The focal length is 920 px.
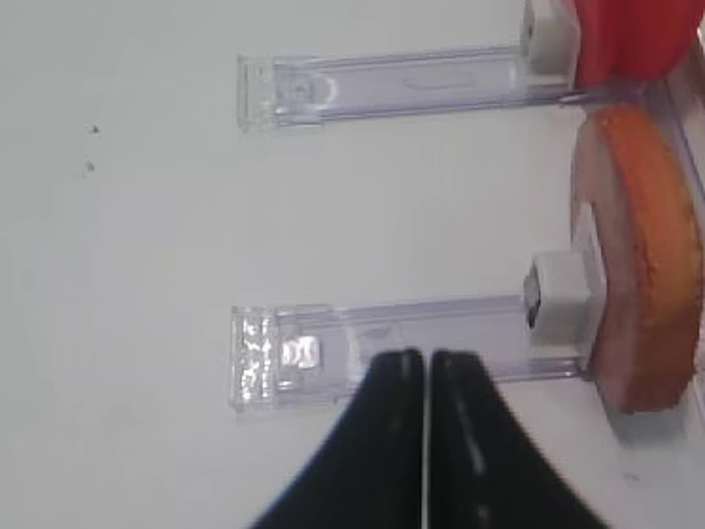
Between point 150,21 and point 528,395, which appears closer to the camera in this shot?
point 528,395

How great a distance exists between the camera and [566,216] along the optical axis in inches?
14.39

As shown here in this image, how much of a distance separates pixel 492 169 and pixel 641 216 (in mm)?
131

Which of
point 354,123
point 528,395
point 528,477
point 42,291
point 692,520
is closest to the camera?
point 528,477

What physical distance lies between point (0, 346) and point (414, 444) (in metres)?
0.292

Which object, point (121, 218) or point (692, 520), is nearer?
point (692, 520)

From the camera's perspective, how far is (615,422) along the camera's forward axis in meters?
0.324

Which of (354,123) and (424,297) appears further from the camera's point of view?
(354,123)

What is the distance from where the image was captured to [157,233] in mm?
376

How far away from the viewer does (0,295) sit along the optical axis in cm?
36.8

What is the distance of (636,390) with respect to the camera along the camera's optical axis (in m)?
0.275

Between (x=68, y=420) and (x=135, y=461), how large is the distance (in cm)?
3.0

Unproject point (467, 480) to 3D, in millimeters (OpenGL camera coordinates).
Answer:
(11, -20, -86)

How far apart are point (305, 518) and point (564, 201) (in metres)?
0.305

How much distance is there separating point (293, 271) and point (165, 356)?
0.056 meters

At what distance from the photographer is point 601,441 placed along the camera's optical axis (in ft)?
1.052

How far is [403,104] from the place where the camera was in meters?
0.400

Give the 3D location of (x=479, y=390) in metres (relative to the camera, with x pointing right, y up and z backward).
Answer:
(0.014, -0.014, -0.104)

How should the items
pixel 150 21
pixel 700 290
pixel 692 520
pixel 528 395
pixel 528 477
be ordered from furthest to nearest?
1. pixel 150 21
2. pixel 528 395
3. pixel 692 520
4. pixel 700 290
5. pixel 528 477

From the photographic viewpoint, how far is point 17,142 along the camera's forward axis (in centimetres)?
40.5

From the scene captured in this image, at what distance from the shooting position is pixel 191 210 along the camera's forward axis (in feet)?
1.247

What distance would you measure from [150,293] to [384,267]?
0.089 meters

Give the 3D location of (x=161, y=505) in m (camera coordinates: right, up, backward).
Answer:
(-0.062, -0.079, -0.322)
